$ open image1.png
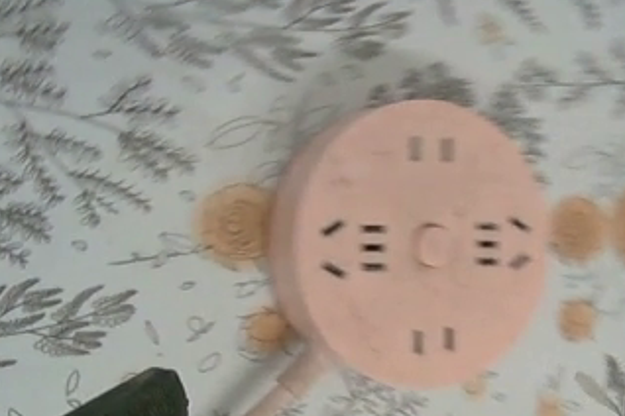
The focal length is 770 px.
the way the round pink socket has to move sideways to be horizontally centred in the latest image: left.
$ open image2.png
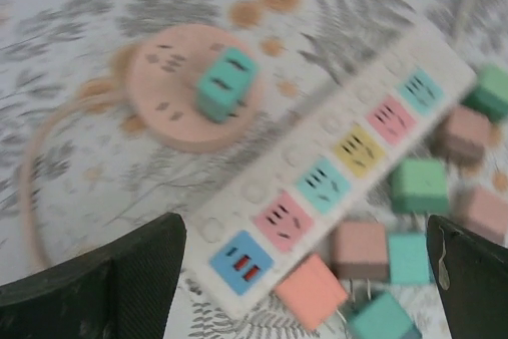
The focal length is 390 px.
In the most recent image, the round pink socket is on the left.
